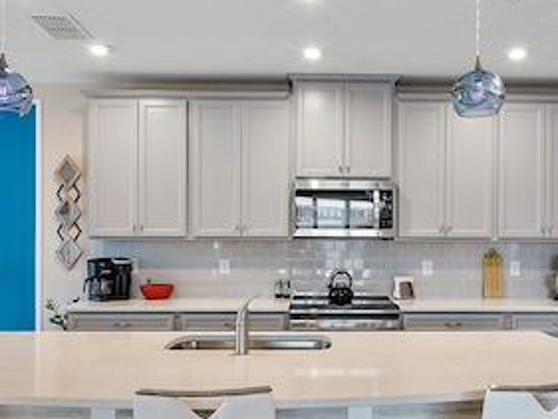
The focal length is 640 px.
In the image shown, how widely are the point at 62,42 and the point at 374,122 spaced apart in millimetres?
2177

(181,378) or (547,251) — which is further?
(547,251)

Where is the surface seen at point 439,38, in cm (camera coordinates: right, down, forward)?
(99, -104, 389)

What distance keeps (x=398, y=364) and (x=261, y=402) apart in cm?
74

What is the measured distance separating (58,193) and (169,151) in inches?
41.8

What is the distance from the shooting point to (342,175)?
477cm

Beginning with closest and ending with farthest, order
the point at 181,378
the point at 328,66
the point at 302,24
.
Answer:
the point at 181,378 < the point at 302,24 < the point at 328,66

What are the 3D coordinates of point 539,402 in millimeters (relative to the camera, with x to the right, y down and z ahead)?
(843, 623, 1970)

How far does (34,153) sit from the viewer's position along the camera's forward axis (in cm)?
531

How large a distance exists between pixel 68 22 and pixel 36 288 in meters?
2.35

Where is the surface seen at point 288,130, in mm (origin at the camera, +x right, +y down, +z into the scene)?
(88, -591, 4845)

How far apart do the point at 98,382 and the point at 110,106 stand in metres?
3.12

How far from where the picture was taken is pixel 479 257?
5.04 metres

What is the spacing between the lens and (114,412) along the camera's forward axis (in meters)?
2.39

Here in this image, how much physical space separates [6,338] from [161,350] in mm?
875

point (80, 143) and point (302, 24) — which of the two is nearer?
point (302, 24)

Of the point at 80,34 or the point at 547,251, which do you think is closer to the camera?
the point at 80,34

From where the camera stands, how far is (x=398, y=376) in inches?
86.9

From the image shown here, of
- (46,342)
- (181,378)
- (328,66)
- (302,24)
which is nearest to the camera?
(181,378)

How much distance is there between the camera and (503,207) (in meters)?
4.75

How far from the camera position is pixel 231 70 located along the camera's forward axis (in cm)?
478

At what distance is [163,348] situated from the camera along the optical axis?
9.22 ft

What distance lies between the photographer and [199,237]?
4874 millimetres
